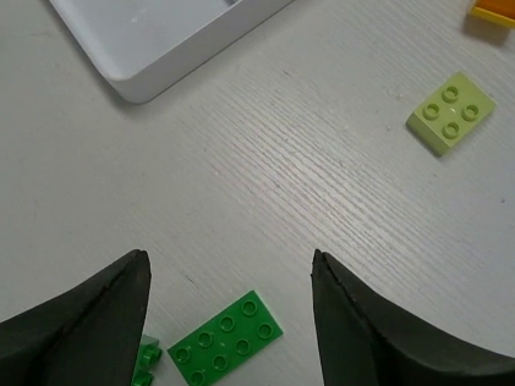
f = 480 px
- If you cut the picture in two and binned the half with the small green brick at [458, 105], which half, right or left, did you bin?
- right
- To drag the small dark green lego at [245, 327] away from the small green brick at [458, 105], should I pull it leftward in the picture?
- yes
- When handing tools across in bottom-to-top image order, which of the small dark green lego at [245, 327] or the small green brick at [458, 105] passes over last?
- the small green brick
